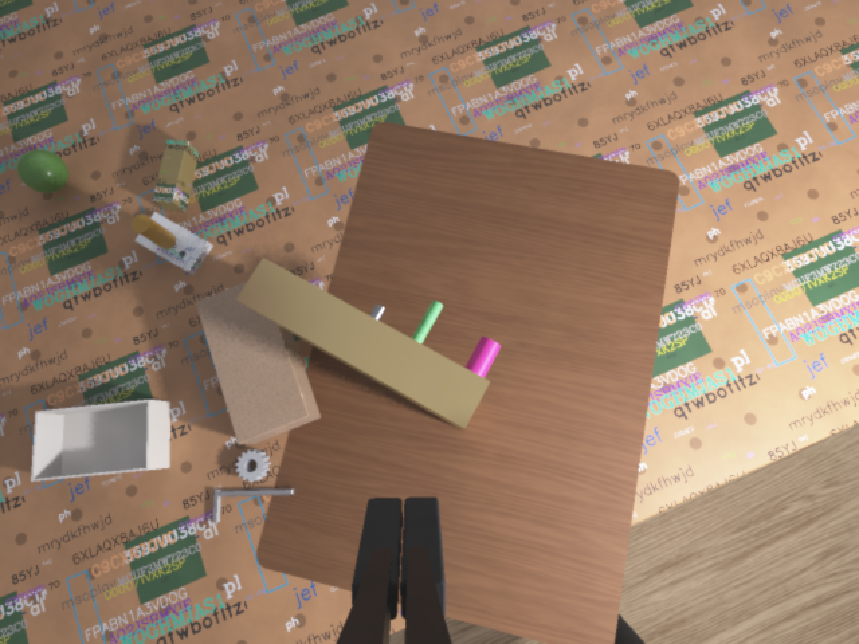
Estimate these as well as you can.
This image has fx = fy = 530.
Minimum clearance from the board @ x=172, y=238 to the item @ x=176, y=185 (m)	0.007
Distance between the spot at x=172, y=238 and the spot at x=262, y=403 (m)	0.198
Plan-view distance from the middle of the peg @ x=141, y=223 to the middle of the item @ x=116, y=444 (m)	0.197
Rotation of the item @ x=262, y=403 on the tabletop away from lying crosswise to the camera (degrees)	68
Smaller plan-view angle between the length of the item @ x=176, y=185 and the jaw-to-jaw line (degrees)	83
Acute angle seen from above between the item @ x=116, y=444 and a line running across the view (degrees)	6
